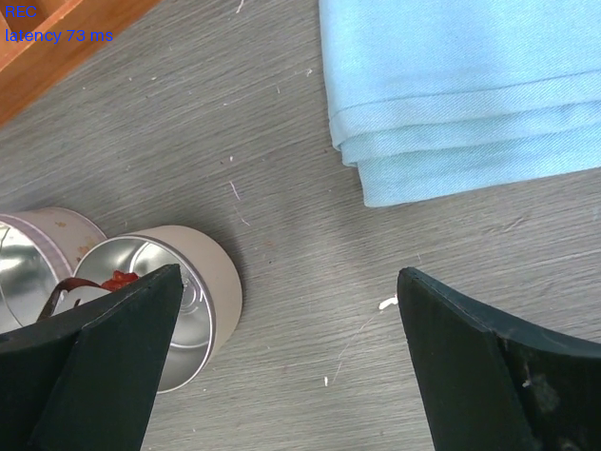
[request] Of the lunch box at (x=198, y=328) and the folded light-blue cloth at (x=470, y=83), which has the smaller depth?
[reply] The folded light-blue cloth.
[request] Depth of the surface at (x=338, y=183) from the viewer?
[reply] 10.9 inches.
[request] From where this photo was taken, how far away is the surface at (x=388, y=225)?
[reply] 10.8 inches.
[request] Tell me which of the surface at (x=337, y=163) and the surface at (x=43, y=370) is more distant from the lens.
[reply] The surface at (x=337, y=163).
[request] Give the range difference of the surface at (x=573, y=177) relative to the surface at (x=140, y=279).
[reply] 4.8 inches.
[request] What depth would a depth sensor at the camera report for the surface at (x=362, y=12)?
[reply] 8.7 inches.
